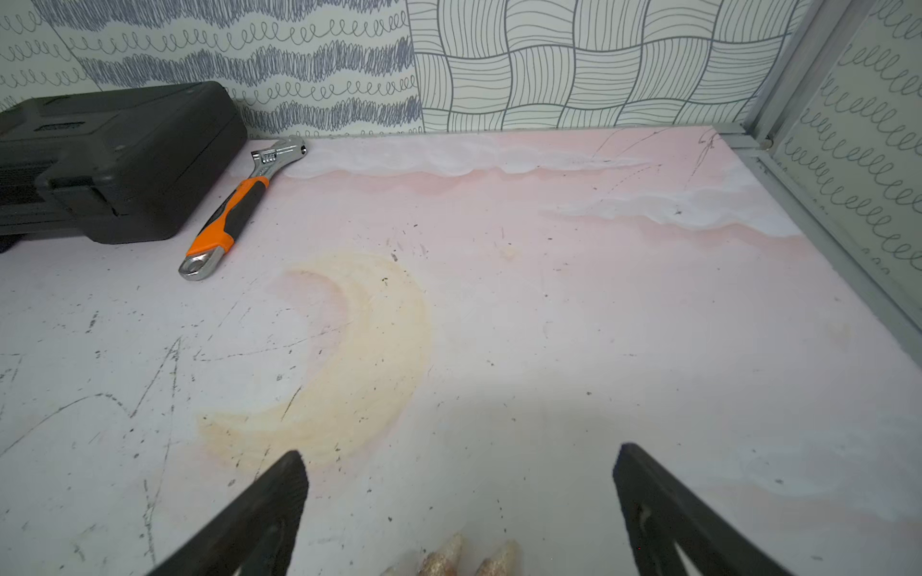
Q: Is the orange-handled wrench at (222, 229) beyond where the jaws end up after a 0.5 m advance along their pointing direction?
A: no
Q: Should you shift left or right to be lined up with the orange-handled wrench at (222, 229)?
A: Relative to the gripper, the orange-handled wrench at (222, 229) is on the left.
Q: From the hand camera, give the orange-handled wrench at (222, 229)'s vertical offset from the gripper centerline.
A: In the tool frame, the up-or-down offset from the tool line to the orange-handled wrench at (222, 229) is 0.004 m up.
